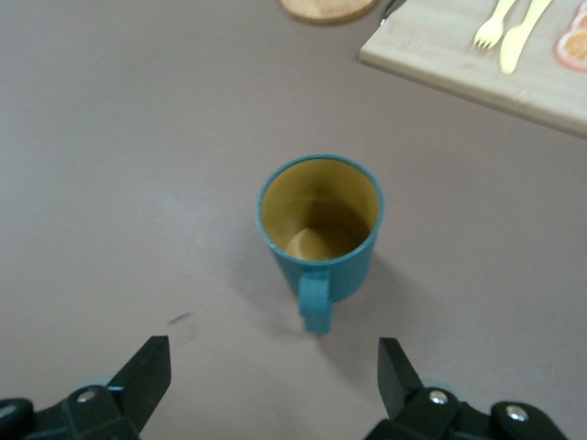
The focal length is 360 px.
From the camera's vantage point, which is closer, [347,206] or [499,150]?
[347,206]

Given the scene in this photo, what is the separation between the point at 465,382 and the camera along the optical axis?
0.257m

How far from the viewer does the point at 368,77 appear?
42.3 centimetres

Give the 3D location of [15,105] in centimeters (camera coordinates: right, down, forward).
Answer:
(-37.3, -15.7, 46.8)

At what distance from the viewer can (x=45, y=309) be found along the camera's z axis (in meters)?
0.322

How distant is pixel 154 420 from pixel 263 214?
0.179m

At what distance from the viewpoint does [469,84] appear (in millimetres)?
381

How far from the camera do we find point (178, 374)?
28.2 centimetres

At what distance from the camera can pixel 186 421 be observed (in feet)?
0.869

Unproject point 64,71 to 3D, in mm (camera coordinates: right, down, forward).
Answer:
(-325, -214, 493)

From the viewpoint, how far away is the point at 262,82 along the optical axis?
0.439 m

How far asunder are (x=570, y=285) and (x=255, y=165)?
11.80 inches

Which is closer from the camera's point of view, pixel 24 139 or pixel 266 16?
pixel 24 139

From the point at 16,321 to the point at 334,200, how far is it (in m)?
0.306

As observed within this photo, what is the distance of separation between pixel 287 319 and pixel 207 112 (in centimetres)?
26.8

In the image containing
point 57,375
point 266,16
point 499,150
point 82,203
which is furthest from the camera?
point 266,16

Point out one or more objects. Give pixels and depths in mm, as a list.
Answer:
- cup (318,229): 327 mm

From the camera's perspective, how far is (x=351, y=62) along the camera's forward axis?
17.29 inches
